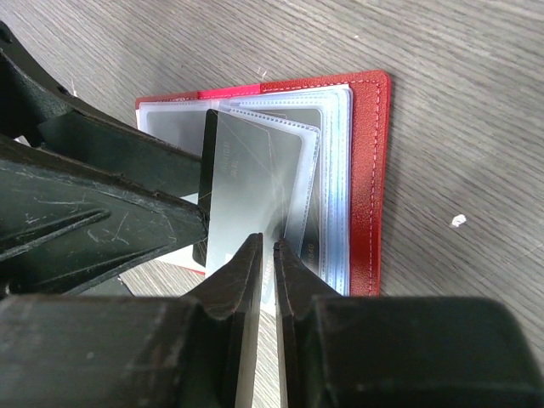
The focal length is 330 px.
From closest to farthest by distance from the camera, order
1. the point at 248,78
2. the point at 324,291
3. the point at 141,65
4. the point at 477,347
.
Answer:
1. the point at 477,347
2. the point at 324,291
3. the point at 248,78
4. the point at 141,65

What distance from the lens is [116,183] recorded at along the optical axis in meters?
0.116

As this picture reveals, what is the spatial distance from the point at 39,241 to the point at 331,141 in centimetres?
11.1

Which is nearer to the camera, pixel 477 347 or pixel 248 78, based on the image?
pixel 477 347

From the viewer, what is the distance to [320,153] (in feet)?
0.433

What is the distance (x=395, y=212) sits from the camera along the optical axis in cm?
12.8

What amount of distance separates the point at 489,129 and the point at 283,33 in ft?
0.295

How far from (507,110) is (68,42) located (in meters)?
0.289

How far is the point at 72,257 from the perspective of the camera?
0.124m

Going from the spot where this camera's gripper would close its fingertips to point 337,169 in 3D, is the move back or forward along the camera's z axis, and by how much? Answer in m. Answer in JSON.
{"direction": "back", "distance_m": 0.020}

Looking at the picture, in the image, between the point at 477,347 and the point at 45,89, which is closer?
the point at 477,347

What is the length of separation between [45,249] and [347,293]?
11.6 centimetres

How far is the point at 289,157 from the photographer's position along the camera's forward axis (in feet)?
0.461

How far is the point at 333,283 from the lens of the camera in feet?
0.456

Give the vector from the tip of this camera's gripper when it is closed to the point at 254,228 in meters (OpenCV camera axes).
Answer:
(-0.006, -0.006, 0.009)

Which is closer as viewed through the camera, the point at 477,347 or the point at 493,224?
the point at 477,347

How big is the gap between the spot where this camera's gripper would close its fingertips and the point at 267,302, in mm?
36

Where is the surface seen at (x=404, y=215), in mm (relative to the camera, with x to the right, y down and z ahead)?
(50, 4, 126)

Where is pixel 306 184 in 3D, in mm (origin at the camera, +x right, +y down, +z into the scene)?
(14, -8, 138)

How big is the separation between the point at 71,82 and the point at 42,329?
0.931ft

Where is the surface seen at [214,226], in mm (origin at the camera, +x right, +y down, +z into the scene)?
(-30, 12, 173)

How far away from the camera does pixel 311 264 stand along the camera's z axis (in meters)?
0.143

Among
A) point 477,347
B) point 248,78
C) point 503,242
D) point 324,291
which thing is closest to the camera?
point 477,347

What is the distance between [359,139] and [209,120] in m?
0.076

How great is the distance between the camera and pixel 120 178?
0.119 metres

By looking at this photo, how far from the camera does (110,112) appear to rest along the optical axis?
23.3 cm

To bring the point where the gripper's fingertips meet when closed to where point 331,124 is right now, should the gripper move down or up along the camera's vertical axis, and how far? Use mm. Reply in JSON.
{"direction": "up", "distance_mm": 48}
